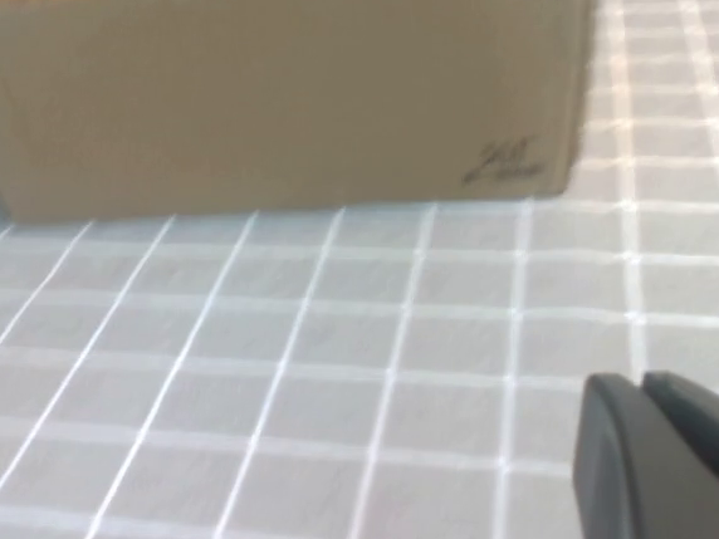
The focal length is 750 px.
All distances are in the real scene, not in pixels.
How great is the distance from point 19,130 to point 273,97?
5.40 inches

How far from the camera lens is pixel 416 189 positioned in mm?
396

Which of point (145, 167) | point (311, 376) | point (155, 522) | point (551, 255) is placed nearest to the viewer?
point (155, 522)

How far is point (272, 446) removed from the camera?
291mm

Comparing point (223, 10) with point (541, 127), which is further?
point (541, 127)

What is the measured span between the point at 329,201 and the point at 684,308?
181 millimetres

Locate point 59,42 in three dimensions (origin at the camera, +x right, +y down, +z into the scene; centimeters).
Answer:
(-14.0, -10.6, 35.6)

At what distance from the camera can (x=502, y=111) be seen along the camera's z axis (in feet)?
1.227

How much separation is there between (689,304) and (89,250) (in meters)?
0.297

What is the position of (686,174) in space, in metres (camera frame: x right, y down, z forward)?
(0.165, -0.048, 0.391)

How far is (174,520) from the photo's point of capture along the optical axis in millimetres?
271

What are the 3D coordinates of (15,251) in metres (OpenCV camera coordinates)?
(-0.189, -0.010, 0.414)

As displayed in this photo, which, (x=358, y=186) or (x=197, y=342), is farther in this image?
(x=358, y=186)

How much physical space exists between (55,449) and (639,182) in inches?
11.86

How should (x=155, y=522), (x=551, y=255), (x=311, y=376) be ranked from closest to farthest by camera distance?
(x=155, y=522)
(x=311, y=376)
(x=551, y=255)

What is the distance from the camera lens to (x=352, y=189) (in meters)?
0.399

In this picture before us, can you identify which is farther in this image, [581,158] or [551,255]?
[581,158]

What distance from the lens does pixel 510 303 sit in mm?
335

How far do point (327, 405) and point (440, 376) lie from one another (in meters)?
0.048

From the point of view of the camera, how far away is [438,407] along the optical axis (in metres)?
0.296

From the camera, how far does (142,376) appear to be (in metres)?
0.329

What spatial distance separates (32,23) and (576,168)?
0.913ft

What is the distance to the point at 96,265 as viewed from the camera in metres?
0.396
